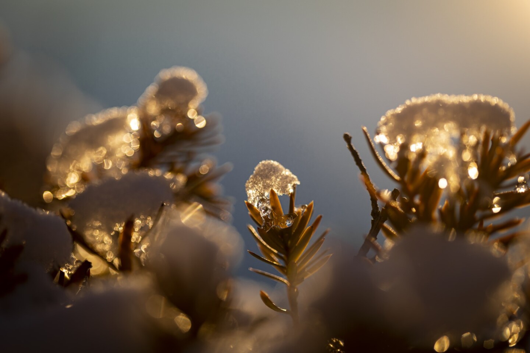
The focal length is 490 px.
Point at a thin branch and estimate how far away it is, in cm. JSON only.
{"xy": [364, 177], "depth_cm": 15.9}
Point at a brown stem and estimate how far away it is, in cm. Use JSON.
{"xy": [376, 227], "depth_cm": 15.2}
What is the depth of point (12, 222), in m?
0.154
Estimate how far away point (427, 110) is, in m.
0.158
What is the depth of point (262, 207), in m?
0.164
